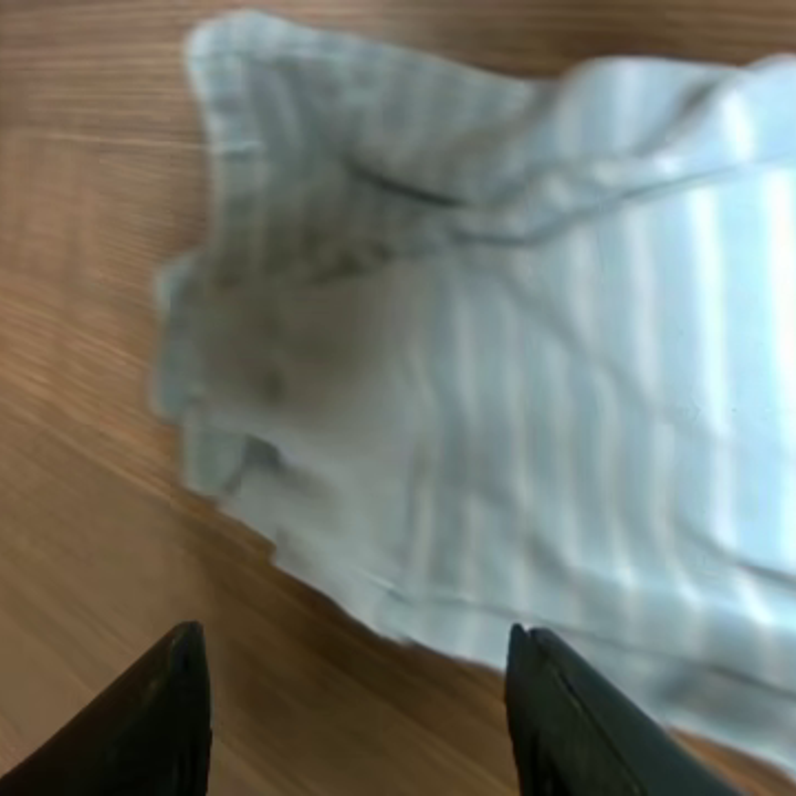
How far ahead of the fingertips, in the direction they point, is the striped cloth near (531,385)? Use a full sentence. In the gripper's forward direction, the gap from the tips to the striped cloth measures 0.044 m.
left or right of the gripper, the striped cloth? Use a full sentence. Measured against the claw, the striped cloth lies right.
camera image wise should i go up or down to be aiming at the striped cloth
Use a full sentence. For the jaws to point directly at the striped cloth, the camera frame direction is up.
